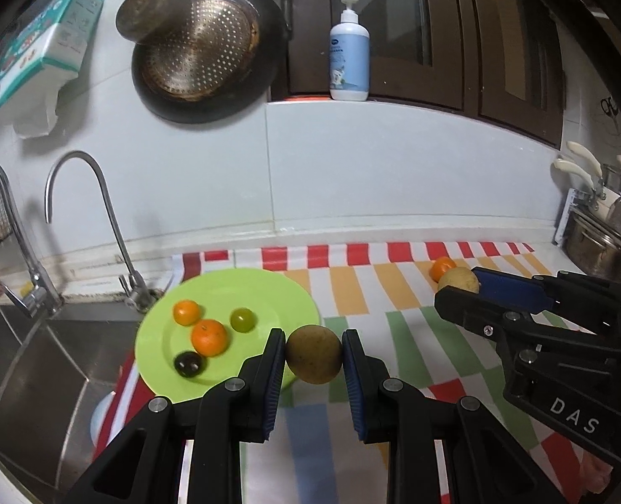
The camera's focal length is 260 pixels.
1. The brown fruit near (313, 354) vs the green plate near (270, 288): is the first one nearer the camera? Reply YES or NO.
YES
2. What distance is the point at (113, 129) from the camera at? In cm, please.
29.0cm
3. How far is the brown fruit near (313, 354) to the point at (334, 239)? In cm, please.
32.4cm
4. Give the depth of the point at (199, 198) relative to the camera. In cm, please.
37.6cm
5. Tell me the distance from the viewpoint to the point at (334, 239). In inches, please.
16.4in
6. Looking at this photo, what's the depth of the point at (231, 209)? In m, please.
0.391m
